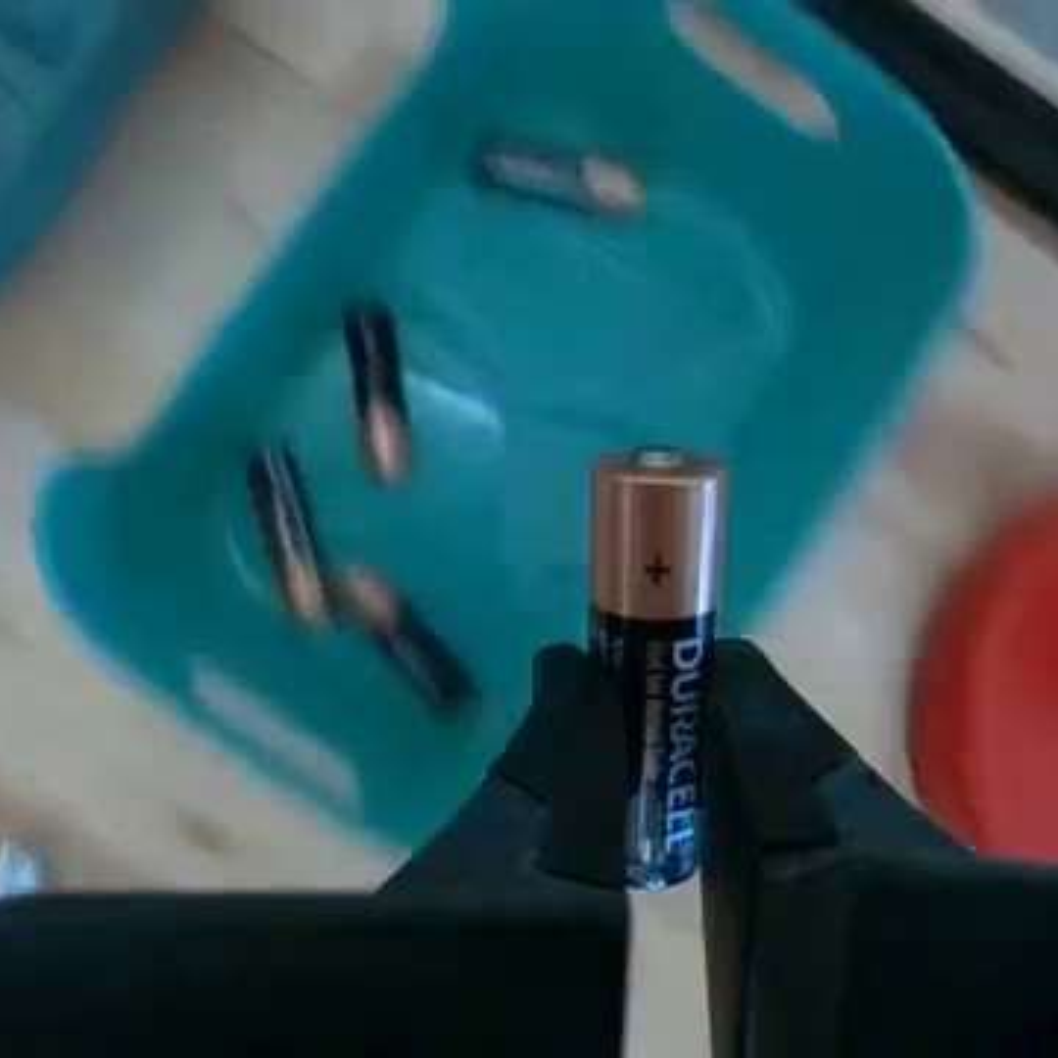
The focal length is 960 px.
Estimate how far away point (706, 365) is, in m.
0.288
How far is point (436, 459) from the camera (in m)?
0.283
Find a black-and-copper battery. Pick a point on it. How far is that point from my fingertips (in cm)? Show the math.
Where the fingertips would meet: at (610, 703), depth ≈ 10.9 cm
Black-and-copper battery: at (659, 486), depth ≈ 9.1 cm
Forward = object depth − fingertip depth = 9.1 − 10.9 = -1.8 cm
Right of the fingertips ≈ 0.3 cm
Down from the fingertips ≈ -2.4 cm
Total distance = √(forward² + right² + down²) = √((-1.8)² + 0.3² + (-2.4)²) = 3.0 cm
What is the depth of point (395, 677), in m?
0.278
